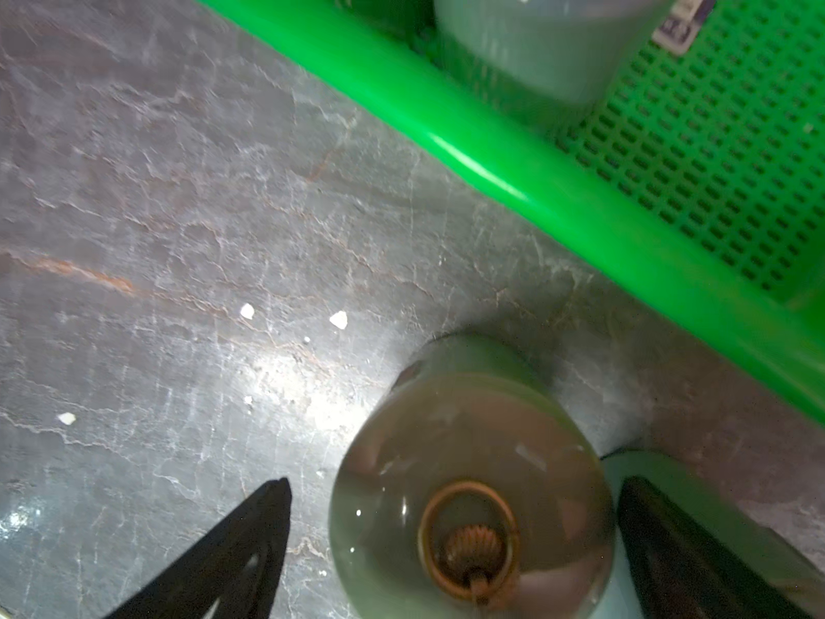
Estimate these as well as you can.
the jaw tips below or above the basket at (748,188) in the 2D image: below
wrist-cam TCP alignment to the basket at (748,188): right 14.0 cm and up 6.1 cm
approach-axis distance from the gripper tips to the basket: 10.7 cm
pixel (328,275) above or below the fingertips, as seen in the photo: above
